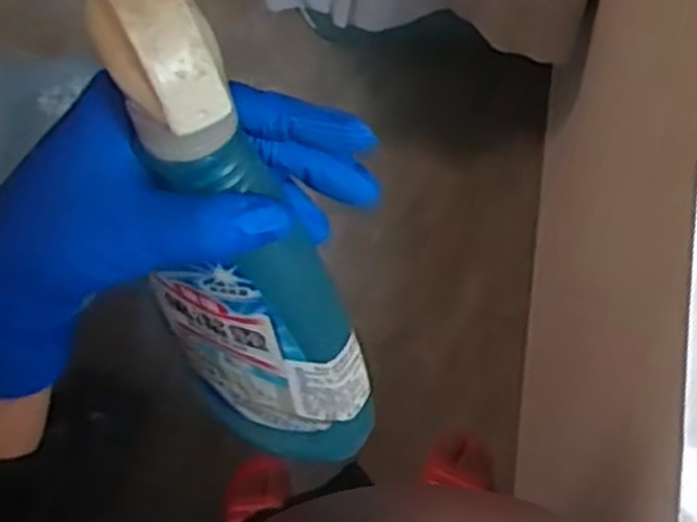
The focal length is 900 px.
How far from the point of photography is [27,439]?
0.37m

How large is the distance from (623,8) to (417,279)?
1.957 feet

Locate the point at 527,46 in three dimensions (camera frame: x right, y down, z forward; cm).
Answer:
(20.8, -24.8, 101.4)

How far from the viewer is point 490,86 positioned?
1.38m

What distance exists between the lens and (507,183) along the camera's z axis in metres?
1.39

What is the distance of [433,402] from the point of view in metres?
1.37

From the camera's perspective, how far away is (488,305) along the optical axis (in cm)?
133.3

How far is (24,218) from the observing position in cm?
32.8

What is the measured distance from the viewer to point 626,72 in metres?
0.97

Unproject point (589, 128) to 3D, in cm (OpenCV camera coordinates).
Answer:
(29.9, -16.5, 108.9)

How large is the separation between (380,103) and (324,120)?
114.8 cm

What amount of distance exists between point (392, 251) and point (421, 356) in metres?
0.17

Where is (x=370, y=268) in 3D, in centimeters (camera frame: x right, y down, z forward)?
(4.0, 1.0, 145.1)

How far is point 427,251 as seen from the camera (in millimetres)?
1434

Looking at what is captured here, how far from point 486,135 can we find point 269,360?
3.549 feet

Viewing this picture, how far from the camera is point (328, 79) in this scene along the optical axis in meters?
1.46
